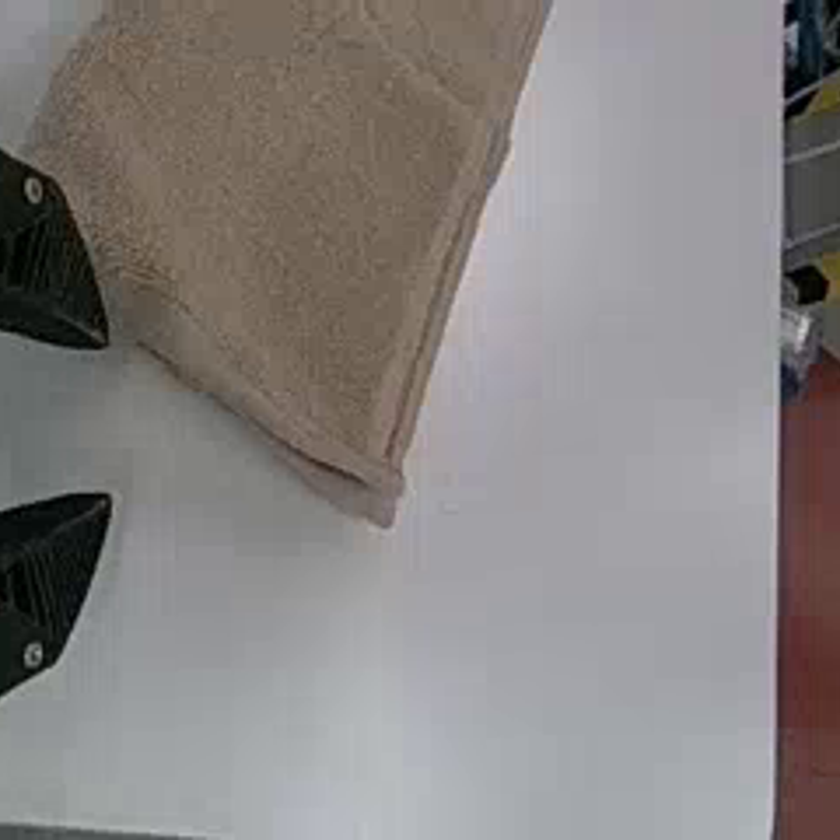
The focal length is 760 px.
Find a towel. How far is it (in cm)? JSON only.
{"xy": [271, 134], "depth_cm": 28.4}
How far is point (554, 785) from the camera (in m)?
0.322
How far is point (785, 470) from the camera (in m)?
2.231
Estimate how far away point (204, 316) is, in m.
0.255
